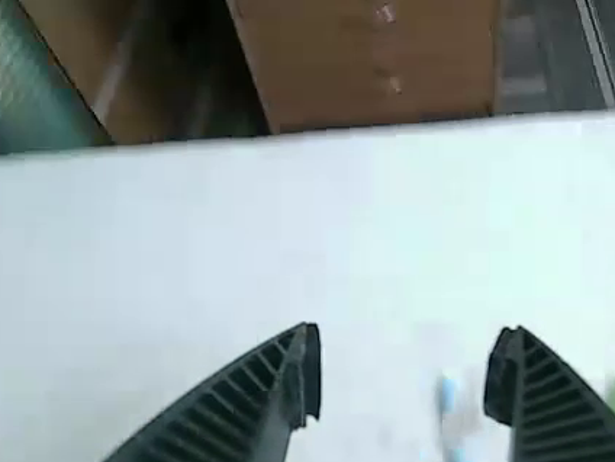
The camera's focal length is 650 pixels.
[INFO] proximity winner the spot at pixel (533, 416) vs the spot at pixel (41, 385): The spot at pixel (533, 416).
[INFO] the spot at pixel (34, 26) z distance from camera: 112.8 centimetres.
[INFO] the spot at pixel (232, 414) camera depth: 10.4 centimetres.
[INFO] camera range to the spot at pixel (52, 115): 116.7 centimetres.
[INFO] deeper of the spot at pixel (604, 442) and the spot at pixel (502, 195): The spot at pixel (502, 195).
